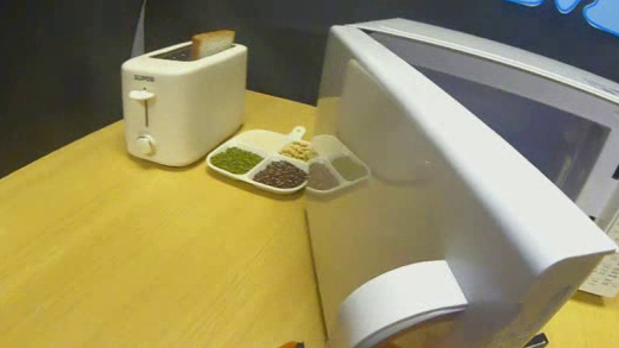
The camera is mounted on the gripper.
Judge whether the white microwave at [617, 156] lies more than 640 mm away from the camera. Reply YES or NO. NO.
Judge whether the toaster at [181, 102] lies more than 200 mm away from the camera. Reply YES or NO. YES.
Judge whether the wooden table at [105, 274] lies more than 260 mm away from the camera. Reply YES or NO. YES.
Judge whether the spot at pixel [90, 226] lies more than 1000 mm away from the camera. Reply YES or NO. NO.
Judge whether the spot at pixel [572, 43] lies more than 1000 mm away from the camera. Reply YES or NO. NO.
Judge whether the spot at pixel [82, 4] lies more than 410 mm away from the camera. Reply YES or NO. YES.
